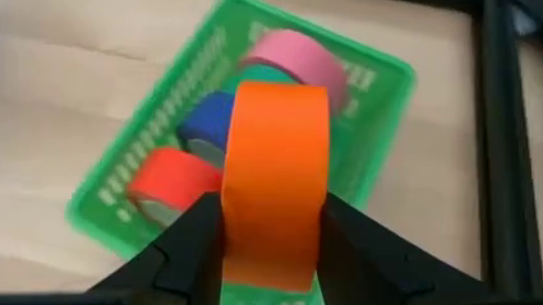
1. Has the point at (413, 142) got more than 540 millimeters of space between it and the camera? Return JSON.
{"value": false}
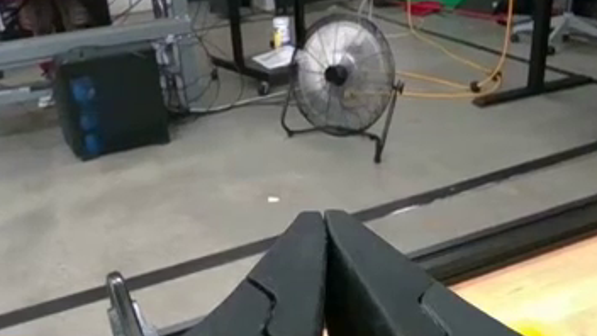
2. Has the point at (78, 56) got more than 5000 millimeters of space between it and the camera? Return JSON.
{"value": false}
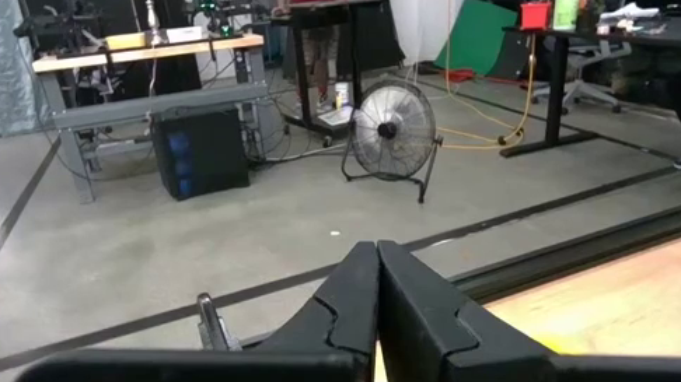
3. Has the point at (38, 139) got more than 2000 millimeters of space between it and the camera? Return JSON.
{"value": true}
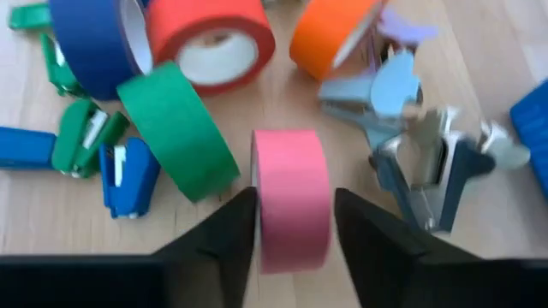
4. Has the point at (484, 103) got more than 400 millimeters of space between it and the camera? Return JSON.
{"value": false}
